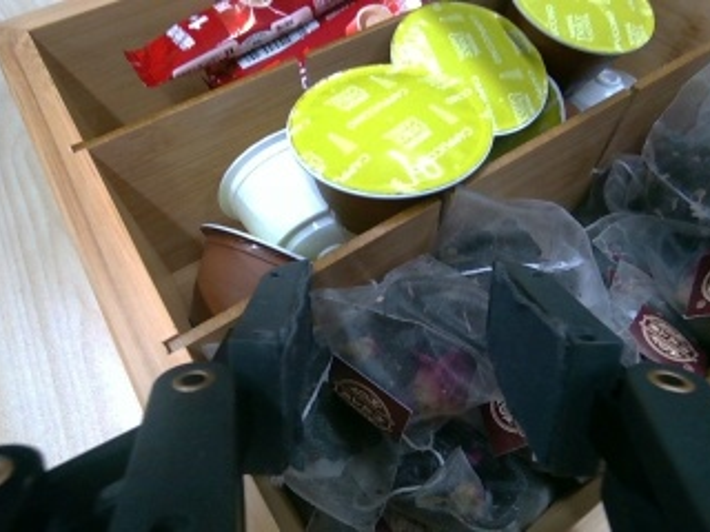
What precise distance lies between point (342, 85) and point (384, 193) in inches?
1.63

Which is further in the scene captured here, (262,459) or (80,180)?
(80,180)

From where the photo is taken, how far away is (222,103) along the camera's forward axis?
0.144m

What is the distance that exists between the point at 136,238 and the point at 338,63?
83 mm

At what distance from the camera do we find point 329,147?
0.118 metres

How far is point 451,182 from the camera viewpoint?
0.367ft

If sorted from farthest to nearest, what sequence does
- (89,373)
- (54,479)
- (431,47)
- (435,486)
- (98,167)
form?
(89,373) > (431,47) > (98,167) > (435,486) > (54,479)

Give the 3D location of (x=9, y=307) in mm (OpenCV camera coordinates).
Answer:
(-138, 16, 192)

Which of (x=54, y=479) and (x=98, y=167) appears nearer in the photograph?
(x=54, y=479)

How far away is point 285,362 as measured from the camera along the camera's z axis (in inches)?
2.73

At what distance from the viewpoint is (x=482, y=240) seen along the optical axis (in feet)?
0.408

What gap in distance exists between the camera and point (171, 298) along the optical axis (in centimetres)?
13.0

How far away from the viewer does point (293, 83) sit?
0.152 metres

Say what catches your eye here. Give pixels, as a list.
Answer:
- mesh tea bag [393, 326]

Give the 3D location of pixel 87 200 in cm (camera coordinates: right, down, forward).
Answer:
(-6.7, -1.7, 12.2)

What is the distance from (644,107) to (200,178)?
5.50 inches

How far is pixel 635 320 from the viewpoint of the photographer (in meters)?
0.131

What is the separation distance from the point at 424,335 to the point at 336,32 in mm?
112
